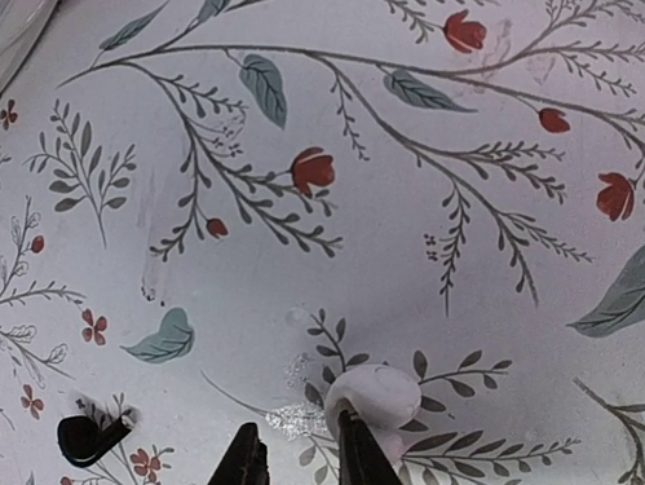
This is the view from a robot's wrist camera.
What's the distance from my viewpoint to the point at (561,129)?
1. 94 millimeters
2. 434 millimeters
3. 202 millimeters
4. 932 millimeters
1.
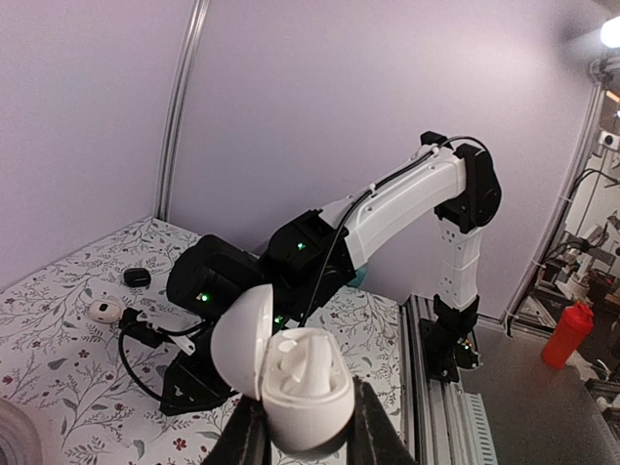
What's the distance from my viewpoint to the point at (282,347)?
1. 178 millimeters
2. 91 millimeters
2.
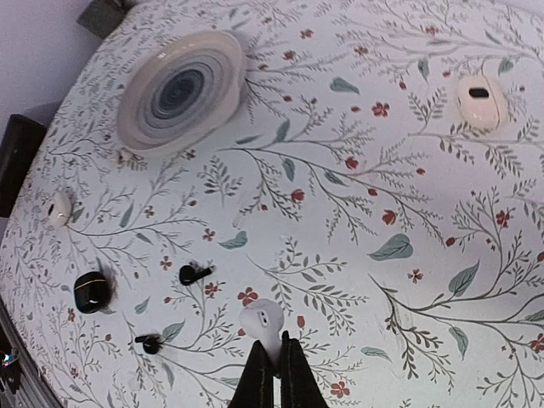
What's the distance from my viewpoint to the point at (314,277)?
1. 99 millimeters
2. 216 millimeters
2.
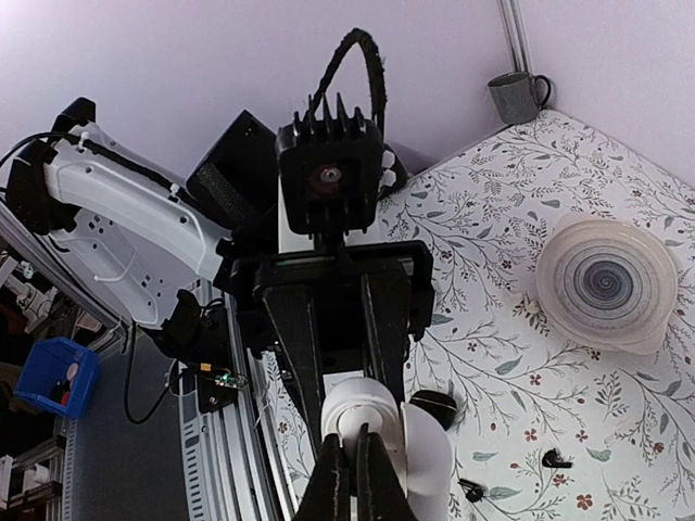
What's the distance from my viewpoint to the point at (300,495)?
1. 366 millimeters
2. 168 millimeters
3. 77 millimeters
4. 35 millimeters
1.
